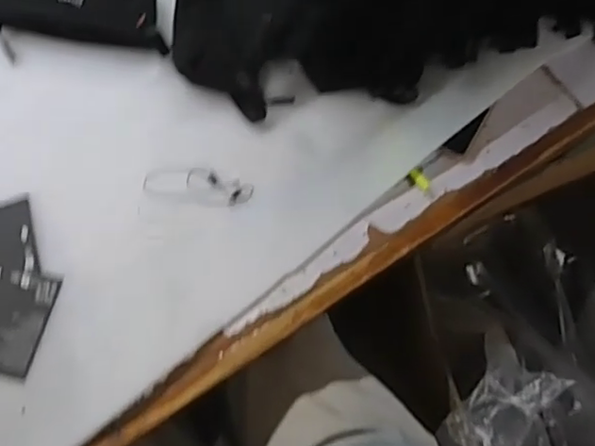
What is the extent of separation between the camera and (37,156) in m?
0.55

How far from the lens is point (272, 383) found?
618 millimetres

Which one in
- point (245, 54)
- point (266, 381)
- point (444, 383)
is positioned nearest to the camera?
point (245, 54)

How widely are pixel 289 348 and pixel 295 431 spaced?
3.09 inches

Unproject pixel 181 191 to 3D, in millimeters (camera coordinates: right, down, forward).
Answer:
(-115, -33, 563)

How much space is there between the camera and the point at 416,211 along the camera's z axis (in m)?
0.57

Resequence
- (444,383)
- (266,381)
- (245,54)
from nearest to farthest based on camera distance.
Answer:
(245,54)
(266,381)
(444,383)

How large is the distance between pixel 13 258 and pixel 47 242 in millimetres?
32

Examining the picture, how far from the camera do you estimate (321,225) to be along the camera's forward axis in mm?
571

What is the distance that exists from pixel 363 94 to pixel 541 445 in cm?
43.5

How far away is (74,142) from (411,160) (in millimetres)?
335

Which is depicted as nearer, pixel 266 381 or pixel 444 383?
pixel 266 381

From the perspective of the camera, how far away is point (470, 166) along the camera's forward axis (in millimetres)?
592

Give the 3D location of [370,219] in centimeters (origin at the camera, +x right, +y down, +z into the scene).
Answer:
(6.9, -0.7, 57.0)

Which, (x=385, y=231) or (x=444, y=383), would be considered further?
(x=444, y=383)

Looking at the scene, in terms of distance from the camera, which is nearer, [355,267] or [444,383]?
[355,267]

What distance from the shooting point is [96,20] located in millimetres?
594

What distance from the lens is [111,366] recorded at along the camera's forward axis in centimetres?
53.7

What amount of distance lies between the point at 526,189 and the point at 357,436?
1.925 ft

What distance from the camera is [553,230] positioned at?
97.9 cm

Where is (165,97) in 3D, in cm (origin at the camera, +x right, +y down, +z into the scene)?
(-13.6, -13.0, 57.4)

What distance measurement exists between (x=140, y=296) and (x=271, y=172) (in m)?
0.17

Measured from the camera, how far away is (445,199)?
58.2 cm
